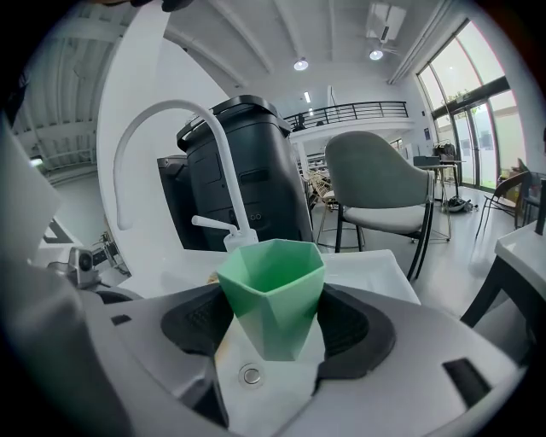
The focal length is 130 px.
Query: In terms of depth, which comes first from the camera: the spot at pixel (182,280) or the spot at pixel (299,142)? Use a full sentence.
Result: Of the spot at pixel (182,280) and the spot at pixel (299,142), the one in front from the camera's view is the spot at pixel (182,280).
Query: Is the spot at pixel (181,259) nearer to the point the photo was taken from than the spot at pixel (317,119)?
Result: yes
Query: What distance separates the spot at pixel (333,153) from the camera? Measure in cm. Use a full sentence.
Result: The distance between the lens and the spot at pixel (333,153) is 41.8 cm.
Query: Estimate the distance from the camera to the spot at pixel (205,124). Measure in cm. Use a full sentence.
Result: The camera sees the spot at pixel (205,124) at a depth of 46.4 cm.
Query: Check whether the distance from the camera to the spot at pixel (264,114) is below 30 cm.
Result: no
